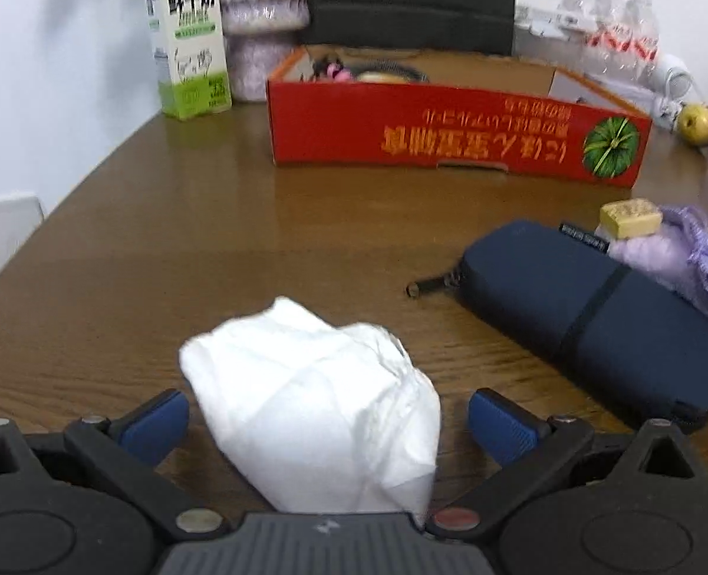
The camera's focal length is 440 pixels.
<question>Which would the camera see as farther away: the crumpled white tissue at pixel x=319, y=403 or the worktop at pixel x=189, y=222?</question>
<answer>the worktop</answer>
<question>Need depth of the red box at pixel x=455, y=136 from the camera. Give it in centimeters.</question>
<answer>32.1 centimeters</answer>
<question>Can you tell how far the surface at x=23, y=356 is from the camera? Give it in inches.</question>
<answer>6.8 inches</answer>
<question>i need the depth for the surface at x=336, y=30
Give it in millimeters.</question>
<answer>471 millimeters</answer>
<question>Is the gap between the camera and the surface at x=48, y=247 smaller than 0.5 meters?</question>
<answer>yes</answer>
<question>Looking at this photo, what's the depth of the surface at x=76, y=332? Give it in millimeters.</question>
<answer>188 millimeters</answer>
